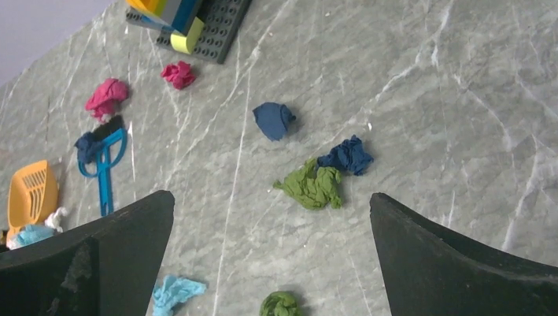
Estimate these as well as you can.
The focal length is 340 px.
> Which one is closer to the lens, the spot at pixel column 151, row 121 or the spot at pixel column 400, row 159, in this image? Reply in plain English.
Pretty sure it's the spot at pixel column 400, row 159.
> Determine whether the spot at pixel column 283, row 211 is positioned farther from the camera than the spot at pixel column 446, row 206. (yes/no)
Yes.
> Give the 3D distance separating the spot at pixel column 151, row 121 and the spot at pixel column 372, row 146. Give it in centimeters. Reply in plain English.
Roughly 33.1 centimeters in a straight line.
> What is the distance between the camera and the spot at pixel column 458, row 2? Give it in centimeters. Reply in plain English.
Estimated at 33.3 centimeters.
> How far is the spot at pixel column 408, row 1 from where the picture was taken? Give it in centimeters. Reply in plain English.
Somewhere near 35.8 centimeters.
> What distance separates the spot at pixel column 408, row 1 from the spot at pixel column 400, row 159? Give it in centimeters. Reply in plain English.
Estimated: 17.3 centimeters.
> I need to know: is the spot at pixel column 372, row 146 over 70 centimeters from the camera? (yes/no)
No.
